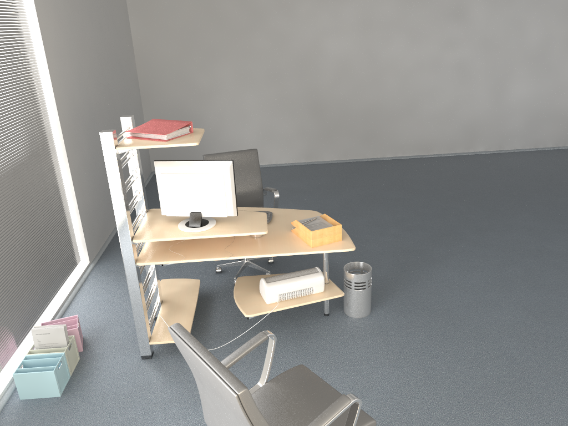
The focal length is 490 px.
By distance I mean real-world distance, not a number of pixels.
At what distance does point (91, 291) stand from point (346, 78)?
475 cm

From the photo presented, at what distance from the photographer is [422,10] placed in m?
6.95

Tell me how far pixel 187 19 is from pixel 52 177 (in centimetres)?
362

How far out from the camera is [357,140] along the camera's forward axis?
757cm

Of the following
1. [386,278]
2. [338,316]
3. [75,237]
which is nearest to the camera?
[338,316]

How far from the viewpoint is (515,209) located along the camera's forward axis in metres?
5.54

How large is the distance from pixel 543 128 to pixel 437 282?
4896 mm

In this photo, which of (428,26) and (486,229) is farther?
(428,26)

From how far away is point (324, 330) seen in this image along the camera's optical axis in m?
3.56

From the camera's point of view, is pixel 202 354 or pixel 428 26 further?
pixel 428 26

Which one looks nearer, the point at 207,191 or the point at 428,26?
the point at 207,191

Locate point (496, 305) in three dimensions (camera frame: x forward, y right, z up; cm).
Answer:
(376, 162, -71)

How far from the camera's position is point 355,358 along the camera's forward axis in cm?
326

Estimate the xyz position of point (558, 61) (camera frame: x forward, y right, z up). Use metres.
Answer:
(7.32, 4.09, 2.25)

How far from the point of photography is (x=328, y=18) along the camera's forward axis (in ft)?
22.7

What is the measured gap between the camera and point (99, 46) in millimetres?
5390

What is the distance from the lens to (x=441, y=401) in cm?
286

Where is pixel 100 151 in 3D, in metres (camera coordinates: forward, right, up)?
(5.20, -1.94, 0.65)

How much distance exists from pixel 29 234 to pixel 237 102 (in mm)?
4190

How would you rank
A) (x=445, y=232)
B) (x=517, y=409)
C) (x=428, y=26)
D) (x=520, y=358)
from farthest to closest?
(x=428, y=26)
(x=445, y=232)
(x=520, y=358)
(x=517, y=409)

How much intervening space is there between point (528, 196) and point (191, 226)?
449 cm

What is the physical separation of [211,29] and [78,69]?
2652 millimetres

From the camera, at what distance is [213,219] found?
325 cm
